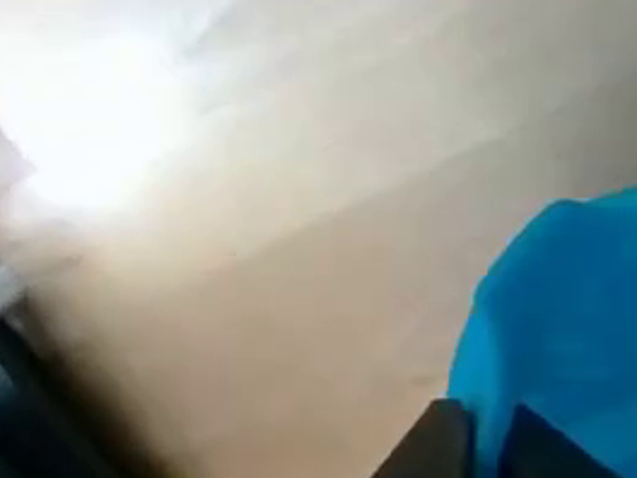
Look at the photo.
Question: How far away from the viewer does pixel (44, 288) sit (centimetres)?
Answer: 25.6 cm

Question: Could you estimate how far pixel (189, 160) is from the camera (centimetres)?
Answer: 19.7 cm

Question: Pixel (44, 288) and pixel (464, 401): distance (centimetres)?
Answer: 19.0 cm

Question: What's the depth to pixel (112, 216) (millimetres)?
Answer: 222 mm

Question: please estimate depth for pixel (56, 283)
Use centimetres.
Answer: 25.1 cm

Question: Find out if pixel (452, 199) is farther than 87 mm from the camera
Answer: Yep

